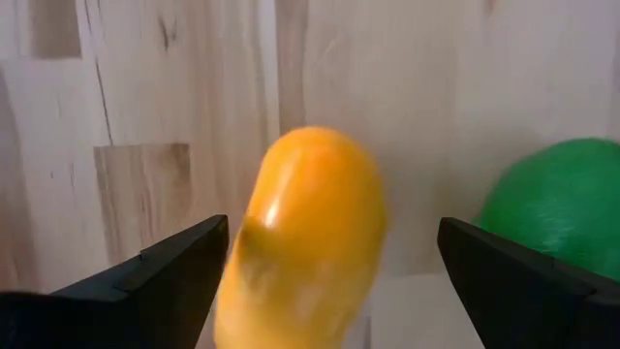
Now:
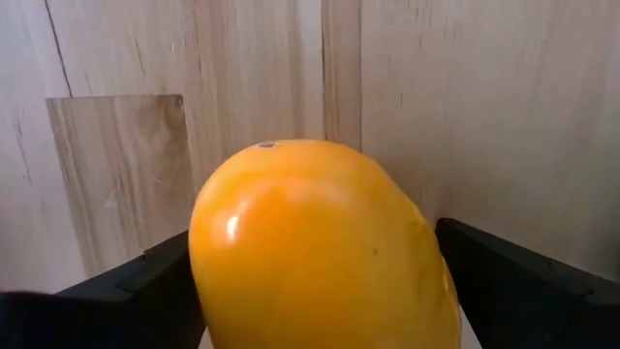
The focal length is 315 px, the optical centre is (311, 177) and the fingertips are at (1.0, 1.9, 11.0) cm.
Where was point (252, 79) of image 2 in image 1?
[235, 133]
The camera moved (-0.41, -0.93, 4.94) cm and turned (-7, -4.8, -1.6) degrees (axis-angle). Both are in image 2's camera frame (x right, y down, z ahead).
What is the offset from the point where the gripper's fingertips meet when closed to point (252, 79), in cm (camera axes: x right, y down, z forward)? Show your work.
In image 1: (235, 133)
Lens distortion: small, but the shift is too small to rely on once the turn is undone
Estimated depth ≈ 9.5 cm
Right of the camera = (x - centre x) × depth / focal length = (252 - 311) × 9.5 / 315 = -1.8 cm
Down from the camera = (y - centre y) × depth / focal length = (79 - 177) × 9.5 / 315 = -3.0 cm
Offset = (right, down, depth) - fingertips = (-1.8, -3.0, 9.5) - (1.0, 1.9, 11.0) = (-2.8, -4.9, -1.5) cm
Between the fingers? no
